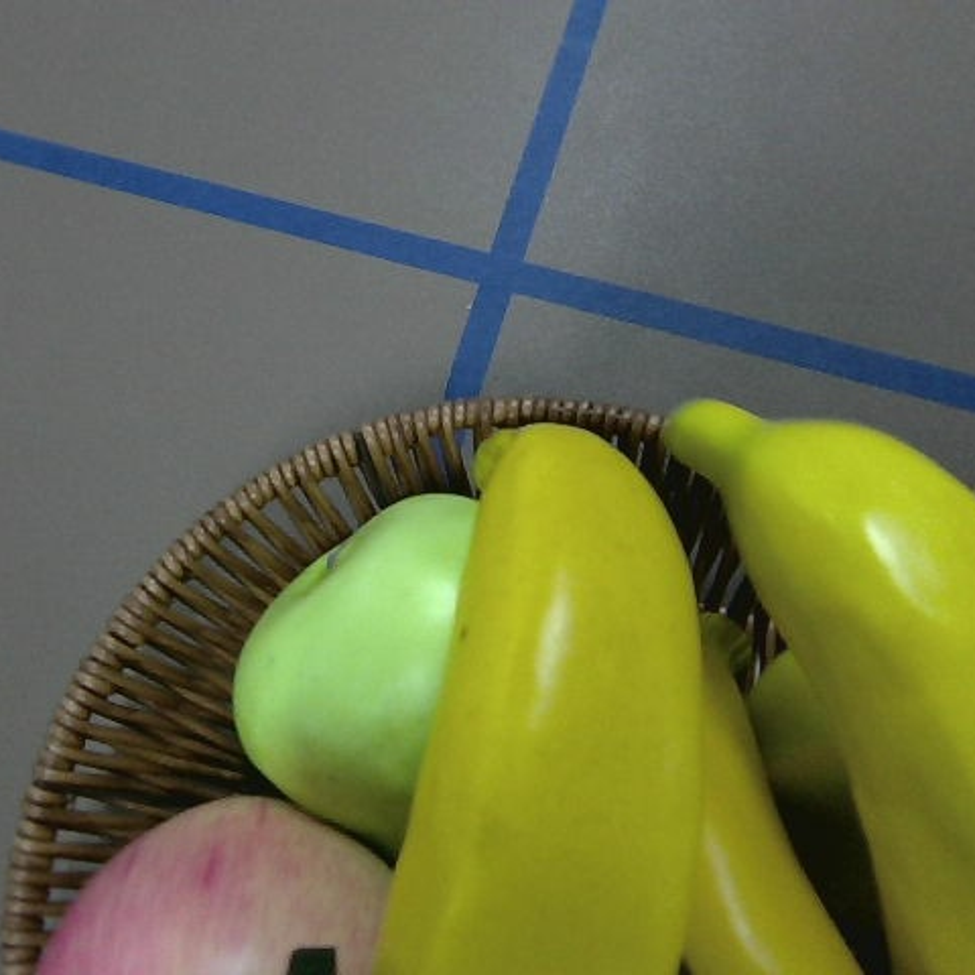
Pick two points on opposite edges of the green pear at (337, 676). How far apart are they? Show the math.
Real size ≈ 6.3 cm
Edges: (305, 808), (379, 513)
Apparent size = √((379 - 305)² + (808 - 513)²) = 304 px
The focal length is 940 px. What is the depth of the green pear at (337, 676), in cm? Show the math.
Distance from the camera = focal length · real size / apparent size = 940 · 6.3 / 304 = 19.5 cm
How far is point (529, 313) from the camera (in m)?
0.27
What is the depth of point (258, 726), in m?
0.19
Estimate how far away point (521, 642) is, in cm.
12.3
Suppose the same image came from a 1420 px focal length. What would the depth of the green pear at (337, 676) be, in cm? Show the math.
Distance from the camera = focal length · real size / apparent size = 1420 · 6.3 / 304 = 29.4 cm
